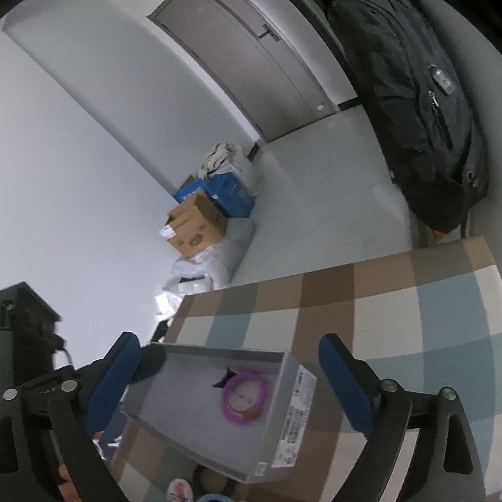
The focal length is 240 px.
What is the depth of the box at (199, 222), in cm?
122.1
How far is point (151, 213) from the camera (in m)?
1.207
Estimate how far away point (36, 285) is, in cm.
74.0
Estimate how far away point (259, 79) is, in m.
1.701
